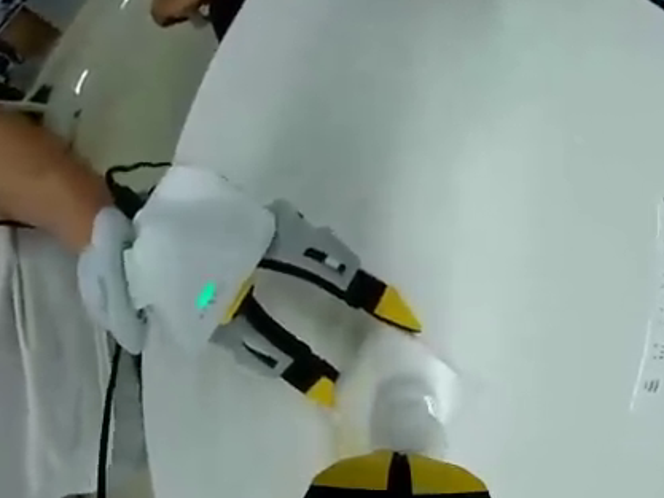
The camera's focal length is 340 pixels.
range the surface at (177, 93) to the surface at (548, 462): 141.5 centimeters
direct distance the surface at (475, 124)–the surface at (317, 253): 23.2 centimeters
the surface at (580, 438) distance to camera: 24.2 centimeters
